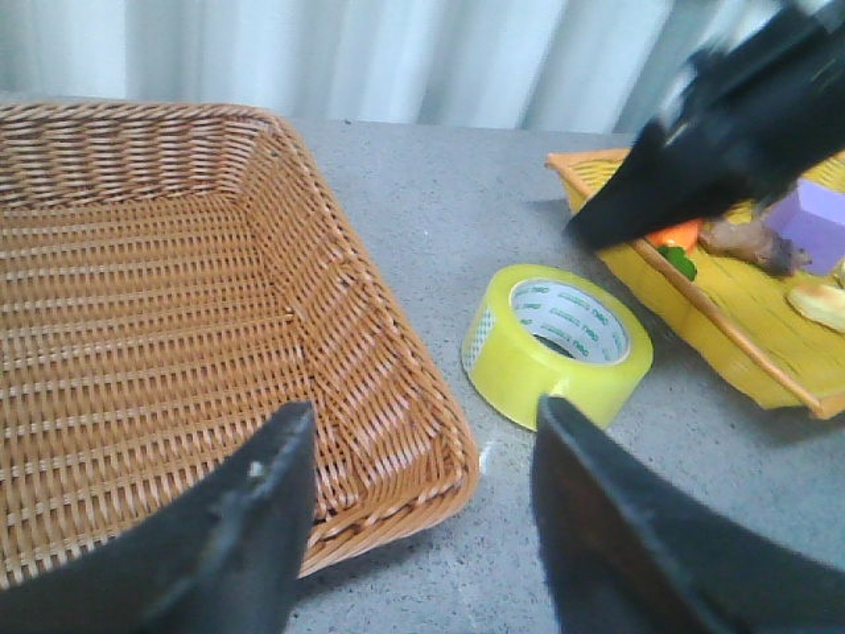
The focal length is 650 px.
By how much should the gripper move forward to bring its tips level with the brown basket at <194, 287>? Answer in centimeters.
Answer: 27.0 centimeters
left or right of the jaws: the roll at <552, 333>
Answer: right
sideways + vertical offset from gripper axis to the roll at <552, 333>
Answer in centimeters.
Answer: right by 9.6 centimeters, then down by 11.7 centimeters
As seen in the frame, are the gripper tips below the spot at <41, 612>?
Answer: no
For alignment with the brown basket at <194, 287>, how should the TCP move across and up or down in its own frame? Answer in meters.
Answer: left by 0.132 meters, then down by 0.063 meters
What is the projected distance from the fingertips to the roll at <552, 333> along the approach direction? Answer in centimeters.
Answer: 32.1 centimeters
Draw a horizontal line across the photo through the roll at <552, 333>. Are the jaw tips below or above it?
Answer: below
